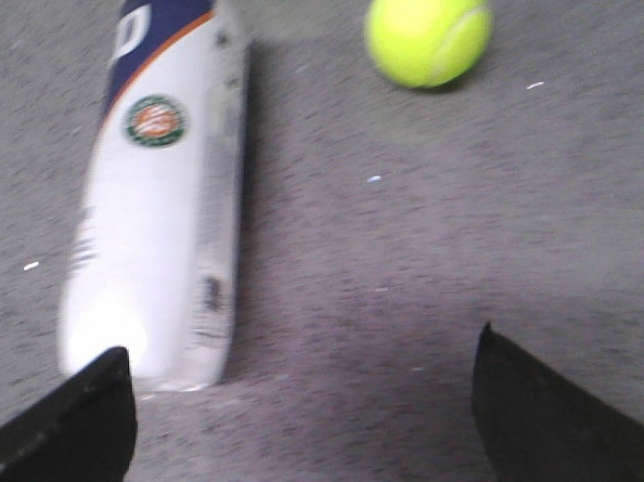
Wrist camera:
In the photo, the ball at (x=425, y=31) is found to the right of the gripper.
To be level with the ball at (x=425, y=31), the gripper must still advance 212 millimetres.
